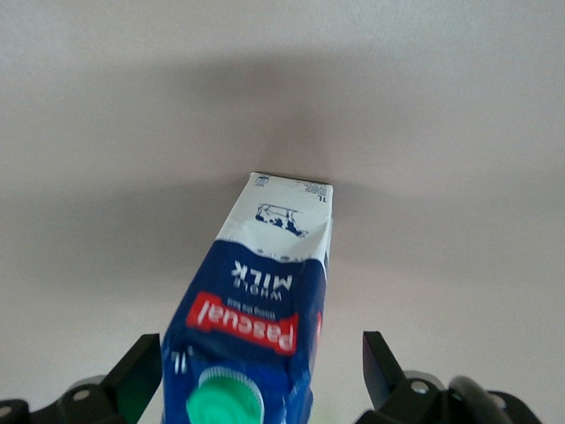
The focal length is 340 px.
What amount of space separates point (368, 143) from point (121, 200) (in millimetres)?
243

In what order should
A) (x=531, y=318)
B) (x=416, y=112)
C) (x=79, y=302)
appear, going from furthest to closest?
(x=79, y=302)
(x=531, y=318)
(x=416, y=112)

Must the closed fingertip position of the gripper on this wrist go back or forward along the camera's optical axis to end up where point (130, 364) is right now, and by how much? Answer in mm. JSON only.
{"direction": "back", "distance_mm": 42}

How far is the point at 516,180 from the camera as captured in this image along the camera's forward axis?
289 mm

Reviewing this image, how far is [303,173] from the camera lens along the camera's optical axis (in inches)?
12.08

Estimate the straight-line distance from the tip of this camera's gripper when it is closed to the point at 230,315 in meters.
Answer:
0.019

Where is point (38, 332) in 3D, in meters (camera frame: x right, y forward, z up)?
(-0.323, 0.443, -0.156)

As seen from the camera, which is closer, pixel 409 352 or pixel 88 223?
pixel 88 223

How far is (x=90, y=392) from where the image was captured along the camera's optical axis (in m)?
0.104

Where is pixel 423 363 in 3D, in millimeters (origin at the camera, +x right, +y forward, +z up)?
(163, 398, -176)

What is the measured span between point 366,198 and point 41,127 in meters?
0.306

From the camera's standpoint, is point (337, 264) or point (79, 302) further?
point (79, 302)

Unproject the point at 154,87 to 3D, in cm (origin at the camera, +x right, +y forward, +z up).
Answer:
(-10.9, 28.5, 10.6)

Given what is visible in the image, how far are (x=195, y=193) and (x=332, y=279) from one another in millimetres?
164

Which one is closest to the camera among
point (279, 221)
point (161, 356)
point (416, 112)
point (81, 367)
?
point (161, 356)

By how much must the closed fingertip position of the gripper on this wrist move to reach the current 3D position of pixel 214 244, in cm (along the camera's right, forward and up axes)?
(-3.3, 5.1, 4.0)

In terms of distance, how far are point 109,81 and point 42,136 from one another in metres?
0.092

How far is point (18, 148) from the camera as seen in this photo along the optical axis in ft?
1.064

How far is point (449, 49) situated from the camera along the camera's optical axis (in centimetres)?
25.1

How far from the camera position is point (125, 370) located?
0.119 m

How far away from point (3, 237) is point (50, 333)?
14.6 centimetres

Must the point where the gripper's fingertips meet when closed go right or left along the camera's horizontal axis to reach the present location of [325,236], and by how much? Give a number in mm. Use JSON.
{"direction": "right", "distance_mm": 39}

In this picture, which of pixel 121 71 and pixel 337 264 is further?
pixel 337 264

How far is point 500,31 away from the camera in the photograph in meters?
0.242

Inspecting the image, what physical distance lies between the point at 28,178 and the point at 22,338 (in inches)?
9.86

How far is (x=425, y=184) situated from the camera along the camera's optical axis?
0.300m

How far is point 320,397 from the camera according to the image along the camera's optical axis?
1.458 feet
